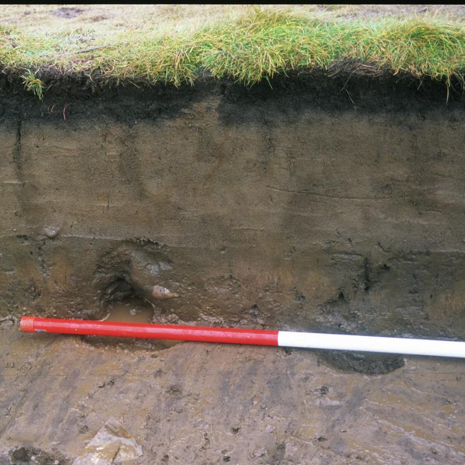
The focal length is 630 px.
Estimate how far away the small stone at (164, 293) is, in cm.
301.6
